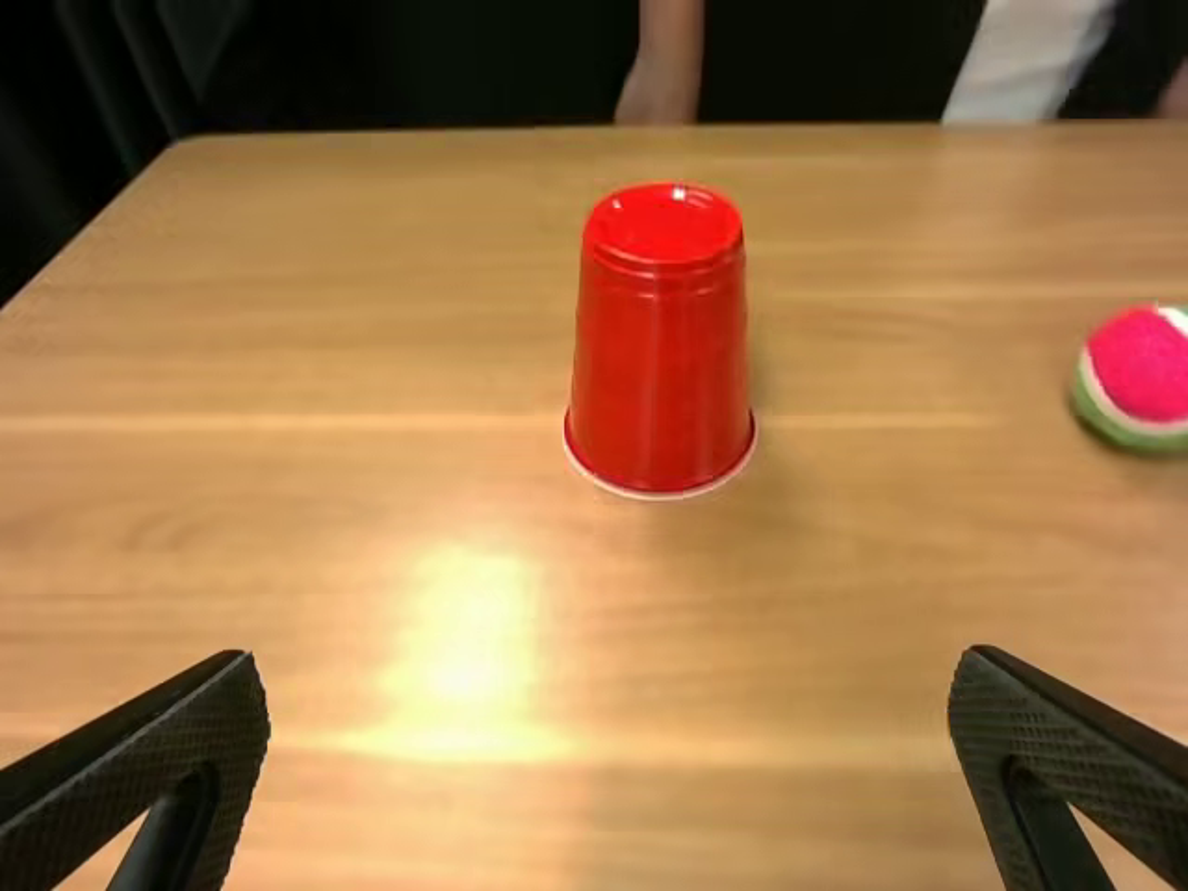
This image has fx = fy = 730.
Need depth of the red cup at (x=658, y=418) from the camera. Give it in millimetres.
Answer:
308 mm from the camera.
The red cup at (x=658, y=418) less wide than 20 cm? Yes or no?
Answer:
yes
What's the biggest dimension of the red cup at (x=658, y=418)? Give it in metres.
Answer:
It comes to about 0.134 m.
